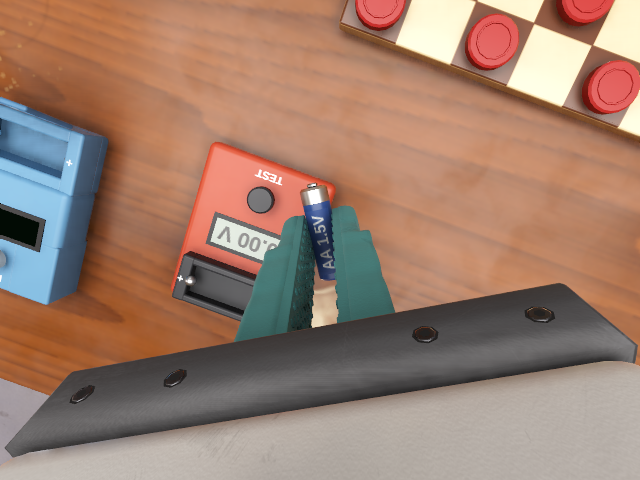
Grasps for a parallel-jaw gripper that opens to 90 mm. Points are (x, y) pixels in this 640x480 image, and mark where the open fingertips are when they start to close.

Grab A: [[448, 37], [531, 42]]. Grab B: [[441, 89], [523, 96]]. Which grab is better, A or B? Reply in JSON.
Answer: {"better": "A", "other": "misses"}

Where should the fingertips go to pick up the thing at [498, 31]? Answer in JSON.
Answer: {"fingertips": [[463, 10], [514, 78]]}

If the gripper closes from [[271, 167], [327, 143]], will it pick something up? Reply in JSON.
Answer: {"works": false, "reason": "misses"}

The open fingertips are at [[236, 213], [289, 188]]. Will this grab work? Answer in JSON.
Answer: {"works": true}

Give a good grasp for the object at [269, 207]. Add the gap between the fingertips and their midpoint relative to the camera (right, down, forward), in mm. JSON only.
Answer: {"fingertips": [[253, 170], [271, 228]], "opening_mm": 40, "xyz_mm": [-39, -27, 238]}

